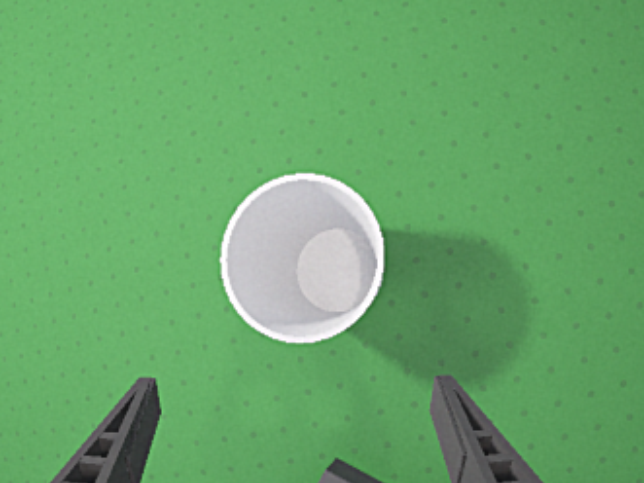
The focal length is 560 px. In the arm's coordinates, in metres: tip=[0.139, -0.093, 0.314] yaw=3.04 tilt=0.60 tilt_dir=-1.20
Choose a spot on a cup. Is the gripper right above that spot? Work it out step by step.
Cup: at (302, 258)
Where the gripper would land if lowered straight down: (405, 343)
Gap right in the image ≈ -0.071 m
Gap up in the image ≈ 0.060 m
Image right, in the arm's axes = (cos(yaw), sin(yaw)) = (cos(3.04), sin(3.04)) = (-0.995, 0.101)
Image up, in the arm's axes = (-sin(yaw), cos(yaw)) = (-0.101, -0.995)
Move = gap right · image right + gap up · image up = -0.071 · (-0.995, 0.101) + 0.060 · (-0.101, -0.995) = (0.065, -0.067) m
Goal = tip + move = (0.139, -0.093) + (0.065, -0.067) = (0.204, -0.160) m
Distance to move = √(0.065² + (-0.067)²) = 0.093 m
Lined up (within 0.02 m)? 0.093 ≥ 0.02, so no
